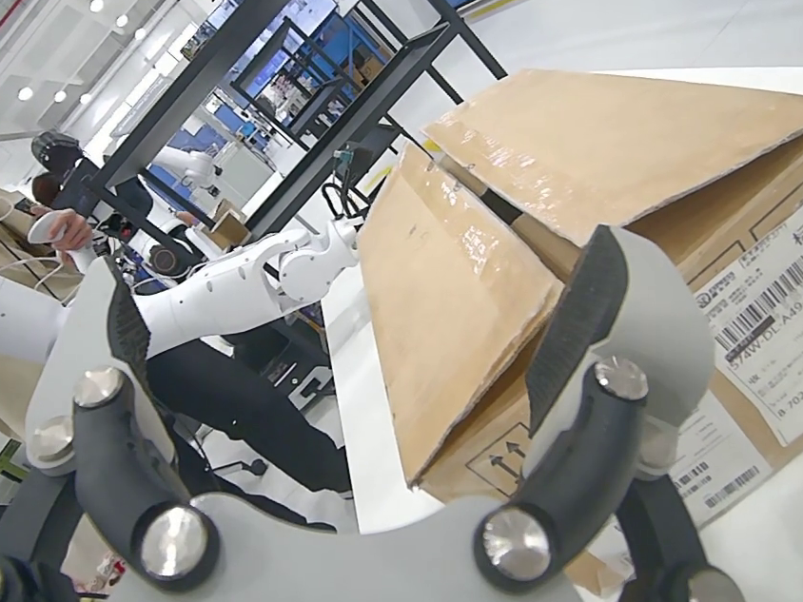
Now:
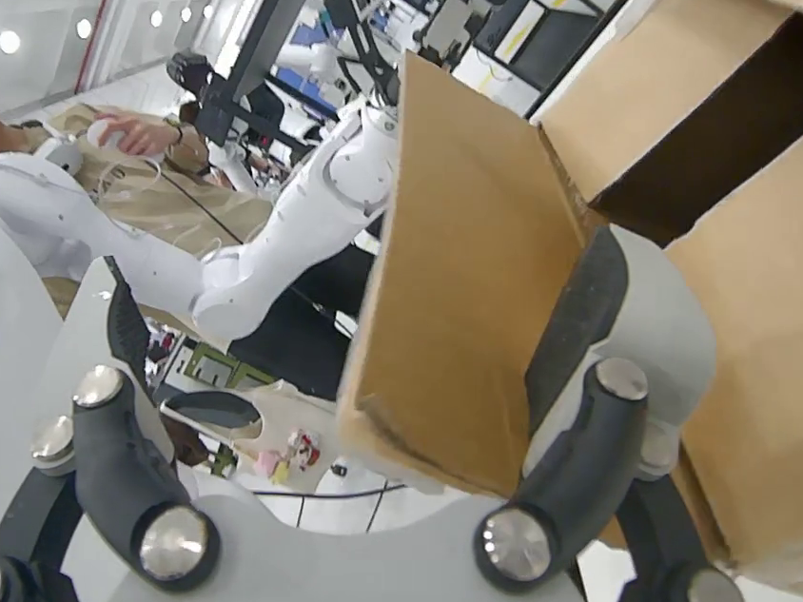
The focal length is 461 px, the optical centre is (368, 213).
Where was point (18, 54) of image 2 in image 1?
out of view
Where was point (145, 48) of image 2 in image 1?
[3, 119]
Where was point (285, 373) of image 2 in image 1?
hidden
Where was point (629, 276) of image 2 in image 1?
on the gripper
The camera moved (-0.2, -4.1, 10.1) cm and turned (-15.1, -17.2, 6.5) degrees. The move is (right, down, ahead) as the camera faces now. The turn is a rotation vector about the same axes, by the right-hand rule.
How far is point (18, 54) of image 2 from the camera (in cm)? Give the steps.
Match in image 1: out of view, so can't triangulate
Estimated depth ≈ 459.5 cm
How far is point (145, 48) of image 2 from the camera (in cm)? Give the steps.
Match in image 1: (3, 119)
Lens distortion: too large to triangulate
Estimated depth ≈ 565.1 cm
